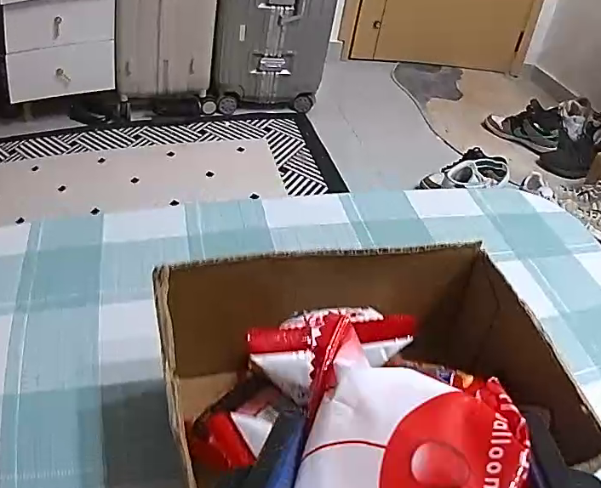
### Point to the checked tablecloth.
(25,353)

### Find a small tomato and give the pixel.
not in frame

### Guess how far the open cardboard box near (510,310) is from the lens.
approx. 13.9 inches

